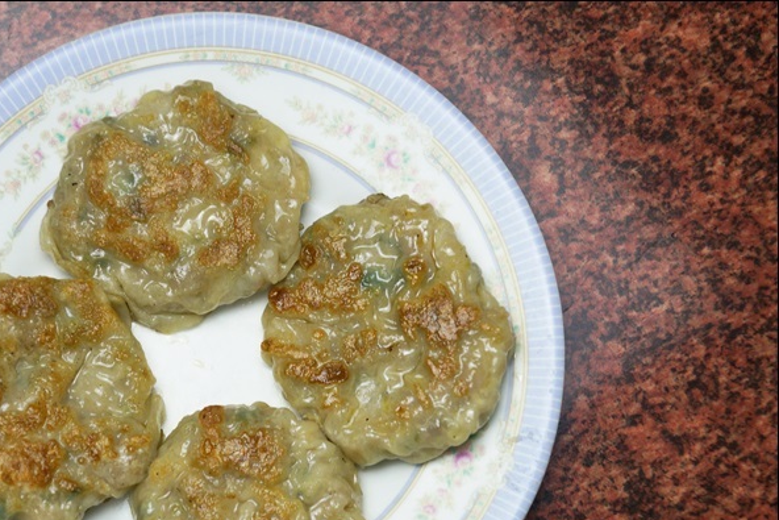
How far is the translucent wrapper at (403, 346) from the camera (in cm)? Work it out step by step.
Edges: (376, 194), (376, 465)
Real size ≈ 9.5 cm
Apparent size = 465 − 194 = 271 px
Focal length ≈ 2630 px
Depth = focal length × real size ÷ apparent size = 2630 × 9.5 ÷ 271 = 92.2 cm
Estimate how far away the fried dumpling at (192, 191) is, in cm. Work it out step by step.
Edges: (47, 204), (307, 203)
Real size ≈ 9.2 cm
Apparent size = √((307 − 47)² + (204 − 203)²) = 260 px
Depth = focal length × real size ÷ apparent size = 2630 × 9.2 ÷ 260 = 93.1 cm
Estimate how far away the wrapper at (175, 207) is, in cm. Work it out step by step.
Edges: (47, 203), (306, 203)
Real size ≈ 9.2 cm
Apparent size = 306 − 47 = 259 px
Depth = focal length × real size ÷ apparent size = 2630 × 9.2 ÷ 259 = 93.4 cm
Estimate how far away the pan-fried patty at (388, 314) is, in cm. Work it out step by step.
Edges: (376, 194), (376, 465)
Real size ≈ 9.5 cm
Apparent size = 465 − 194 = 271 px
Depth = focal length × real size ÷ apparent size = 2630 × 9.5 ÷ 271 = 92.2 cm
